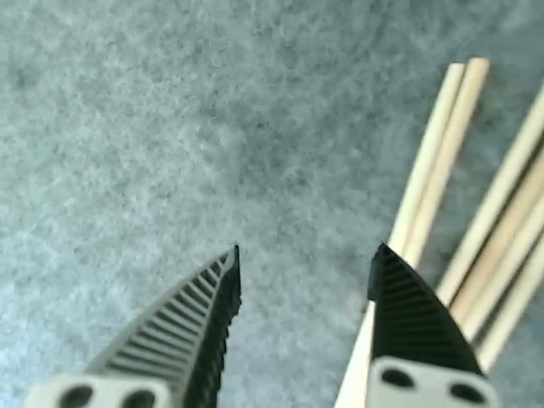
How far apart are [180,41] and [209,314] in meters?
0.112

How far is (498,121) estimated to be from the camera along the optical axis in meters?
0.141

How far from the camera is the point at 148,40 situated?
0.515 ft

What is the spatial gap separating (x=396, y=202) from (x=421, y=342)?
3.13 inches

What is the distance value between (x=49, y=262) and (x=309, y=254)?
129mm

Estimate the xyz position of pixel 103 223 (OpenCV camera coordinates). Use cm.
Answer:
(-7.9, 0.8, 18.0)

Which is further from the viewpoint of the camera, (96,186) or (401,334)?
(96,186)

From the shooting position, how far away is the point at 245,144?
16.0 centimetres

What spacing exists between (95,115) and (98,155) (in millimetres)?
18

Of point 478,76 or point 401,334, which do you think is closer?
point 401,334

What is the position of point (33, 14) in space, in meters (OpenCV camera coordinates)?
(-0.101, -0.082, 0.163)

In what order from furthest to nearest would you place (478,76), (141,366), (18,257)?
(18,257) → (478,76) → (141,366)

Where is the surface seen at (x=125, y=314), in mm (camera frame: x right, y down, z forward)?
(-72, 53, 191)

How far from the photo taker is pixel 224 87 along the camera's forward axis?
156 millimetres

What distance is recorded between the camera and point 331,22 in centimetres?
14.3

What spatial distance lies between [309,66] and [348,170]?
0.141 ft

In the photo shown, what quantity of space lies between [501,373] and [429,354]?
11.2 centimetres

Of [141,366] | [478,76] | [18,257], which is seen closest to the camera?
[141,366]

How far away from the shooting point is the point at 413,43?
0.140m

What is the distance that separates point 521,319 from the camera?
0.155 metres

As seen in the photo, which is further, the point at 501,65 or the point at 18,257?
the point at 18,257

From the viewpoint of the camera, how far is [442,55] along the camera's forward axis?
139mm

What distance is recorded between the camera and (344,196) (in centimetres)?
15.8
